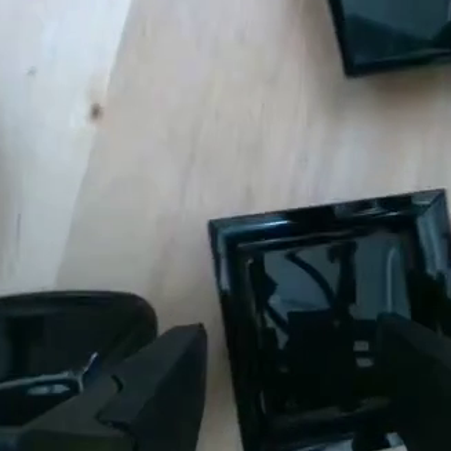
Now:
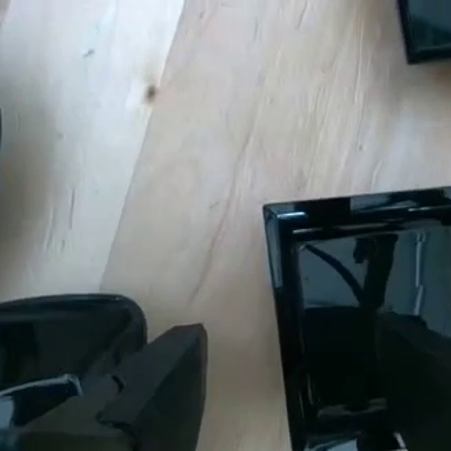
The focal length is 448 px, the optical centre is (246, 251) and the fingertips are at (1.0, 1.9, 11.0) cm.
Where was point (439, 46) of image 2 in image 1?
[379, 59]
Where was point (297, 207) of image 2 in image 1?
[241, 221]
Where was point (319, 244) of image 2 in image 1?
[265, 255]
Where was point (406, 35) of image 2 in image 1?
[343, 50]
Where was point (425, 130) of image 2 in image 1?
[368, 140]
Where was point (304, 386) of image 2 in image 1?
[256, 395]
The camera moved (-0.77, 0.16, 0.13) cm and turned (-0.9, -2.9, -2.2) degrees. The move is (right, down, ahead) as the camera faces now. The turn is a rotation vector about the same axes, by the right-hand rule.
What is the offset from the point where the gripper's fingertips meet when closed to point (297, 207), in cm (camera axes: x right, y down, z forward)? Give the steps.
Same point in image 1: (241, 221)
Lens distortion: small
Without the rotation = (241, 221) rotated by (0.9, 2.9, 2.2) degrees = (265, 214)
Parallax in x = 265 - 297 = -32 px
Pixels from centre = 265 - 246 = 19 px
Depth = (focal length * move right - pixels from centre * move ahead) / parallax = (448 * (-0.77) - 19 * 0.13) / (-32) = (-344.96 - 2.47) / (-32) = -347.43 / (-32) = 10.9 cm
Right of the camera = (x - centre x) * depth / focal length = (297 - 246) * 10.9 / 448 = 1.2 cm
Down from the camera = (y - centre y) * depth / focal length = (207 - 251) * 10.9 / 448 = -1.1 cm
Offset = (right, down, depth) - fingertips = (1.2, -1.1, 10.9) - (1.0, 1.9, 11.0) = (0.2, -3.0, -0.1) cm
Is that point where the fingertips would close? no
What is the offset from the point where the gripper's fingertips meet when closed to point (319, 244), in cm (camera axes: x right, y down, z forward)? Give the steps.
Same point in image 1: (265, 255)
Lens distortion: small
Without the rotation = (265, 255) rotated by (0.9, 2.9, 2.2) degrees = (288, 249)
Parallax in x = 288 - 319 = -31 px
Pixels from centre = 288 - 246 = 42 px
Depth = (focal length * move right - pixels from centre * move ahead) / parallax = (448 * (-0.77) - 42 * 0.13) / (-31) = (-344.96 - 5.46) / (-31) = -350.42 / (-31) = 11.3 cm
Right of the camera = (x - centre x) * depth / focal length = (319 - 246) * 11.3 / 448 = 1.8 cm
Down from the camera = (y - centre y) * depth / focal length = (244 - 251) * 11.3 / 448 = -0.2 cm
Offset = (right, down, depth) - fingertips = (1.8, -0.2, 11.3) - (1.0, 1.9, 11.0) = (0.8, -2.1, 0.3) cm
Is that point where the fingertips would close? no
